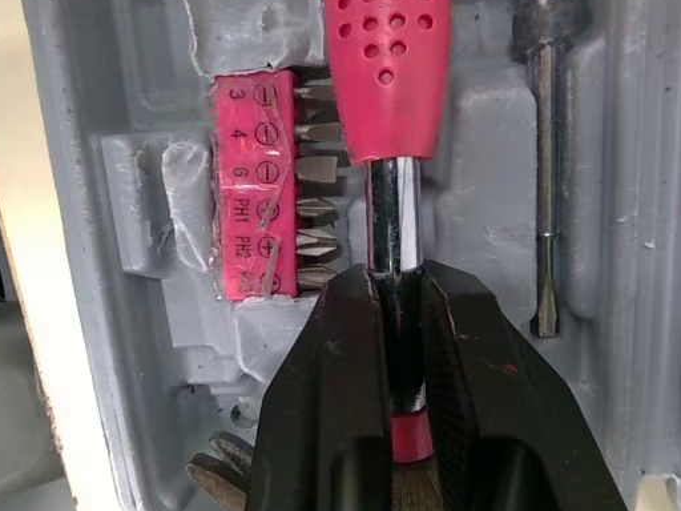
What's the distance to the pink-handled hammer at (379, 37) from the camera position? Answer in a sentence. It's roughly 87 millimeters from the lens.
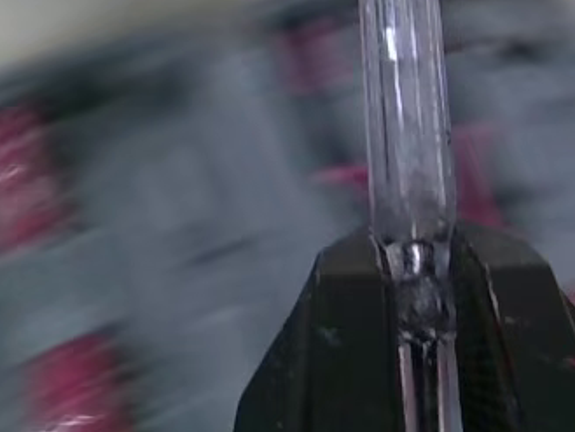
What's the distance to the surface at (441, 313) from the camera position? Answer in a sentence. It's roughly 91 millimeters from the lens.
